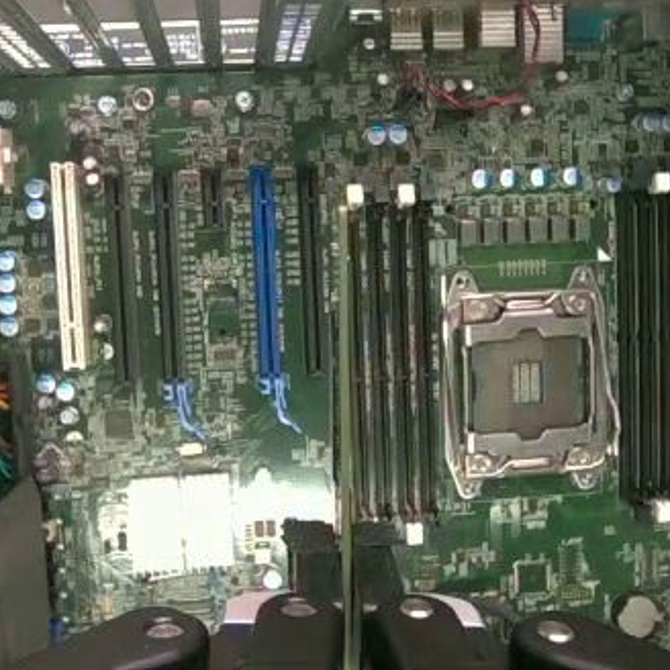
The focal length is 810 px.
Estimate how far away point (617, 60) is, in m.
0.364
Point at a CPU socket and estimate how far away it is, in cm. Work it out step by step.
Position in the image: (528, 409)
Opposite edges: (518, 294), (534, 473)
Size in pixels = √((534 − 518)² + (473 − 294)²) = 180 px
True size ≈ 8.3 cm
Depth = focal length × true size / size in pixels = 810 × 8.3 / 180 = 37.4 cm
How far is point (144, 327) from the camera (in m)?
0.353
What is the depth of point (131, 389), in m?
0.354
